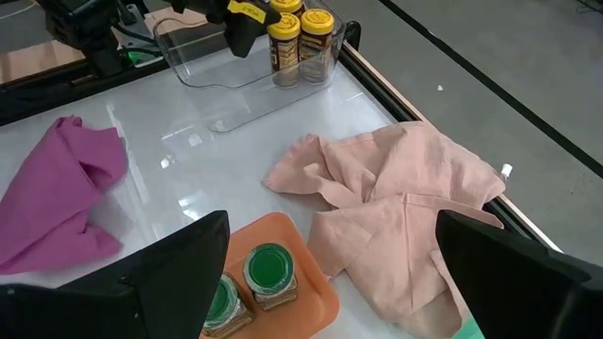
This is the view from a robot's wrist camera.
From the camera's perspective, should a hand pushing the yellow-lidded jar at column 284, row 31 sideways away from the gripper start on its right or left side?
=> right
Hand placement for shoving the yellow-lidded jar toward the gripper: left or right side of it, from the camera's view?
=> left
